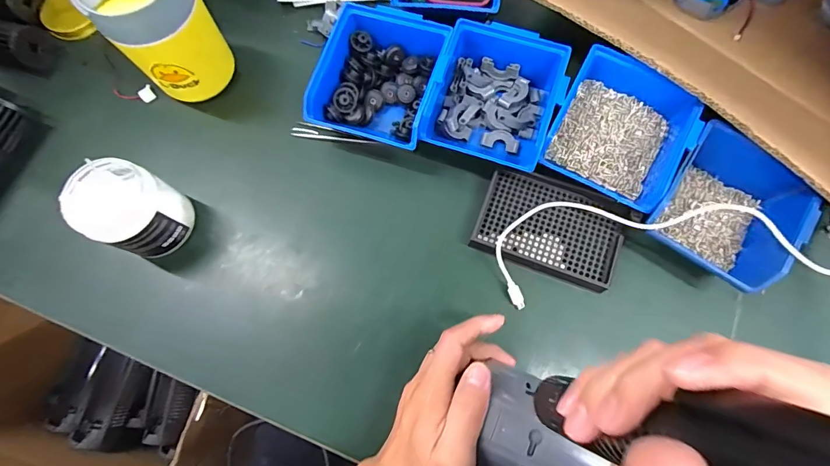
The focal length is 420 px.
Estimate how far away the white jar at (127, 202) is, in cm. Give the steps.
Opposite edges: (67, 178), (188, 238)
Actual span ≈ 12.9 cm
Span in pixels = sqrt((188 - 67)^2 + (238 - 178)^2) = 135 px
Distance from the camera = focal length * actual span / span in pixels = 420 * 12.9 / 135 = 40.1 cm
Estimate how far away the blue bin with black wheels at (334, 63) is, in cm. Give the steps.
Opposite edges: (395, 16), (358, 136)
Actual span ≈ 13.2 cm
Span in pixels = sqrt((395 - 358)^2 + (136 - 16)^2) = 126 px
Distance from the camera = focal length * actual span / span in pixels = 420 * 13.2 / 126 = 44.0 cm
